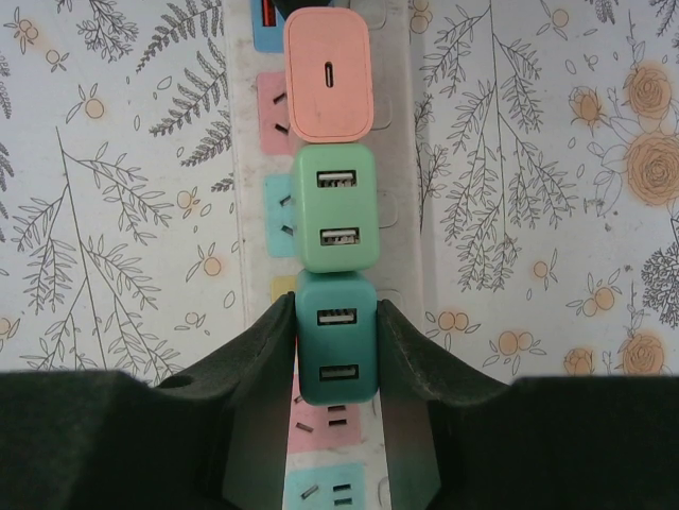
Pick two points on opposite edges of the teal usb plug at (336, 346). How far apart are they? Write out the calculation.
True span ≈ 4.1 cm
Edge pixels: (335, 273), (337, 403)
Span in the image = √((337 − 335)² + (403 − 273)²) = 130 px
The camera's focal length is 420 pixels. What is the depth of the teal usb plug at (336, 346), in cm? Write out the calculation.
Distance from the camera = focal length × true span / span in the image = 420 × 4.1 / 130 = 13.2 cm
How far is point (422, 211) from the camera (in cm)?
21.2
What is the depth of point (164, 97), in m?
0.193
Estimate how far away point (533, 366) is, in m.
0.224
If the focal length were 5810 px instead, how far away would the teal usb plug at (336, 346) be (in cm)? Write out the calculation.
Distance from the camera = focal length × true span / span in the image = 5810 × 4.1 / 130 = 183.2 cm
